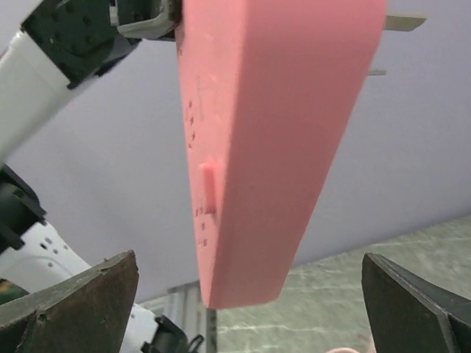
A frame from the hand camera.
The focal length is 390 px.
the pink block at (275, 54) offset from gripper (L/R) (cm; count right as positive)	0.8
